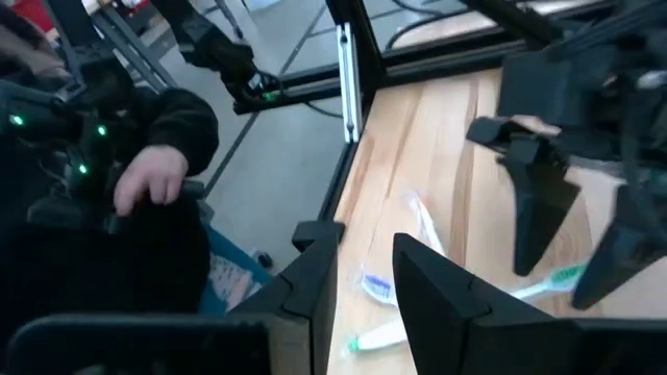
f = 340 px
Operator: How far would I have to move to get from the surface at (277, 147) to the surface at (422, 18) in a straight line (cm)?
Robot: 173.9
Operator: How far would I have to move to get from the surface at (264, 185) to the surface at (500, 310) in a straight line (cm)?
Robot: 200.3
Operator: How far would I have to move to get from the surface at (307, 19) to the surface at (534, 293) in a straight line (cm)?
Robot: 353.6
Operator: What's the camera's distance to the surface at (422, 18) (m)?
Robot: 0.563
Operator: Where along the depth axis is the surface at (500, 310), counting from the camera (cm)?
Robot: 6.0
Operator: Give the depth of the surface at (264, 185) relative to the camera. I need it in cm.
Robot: 201.3
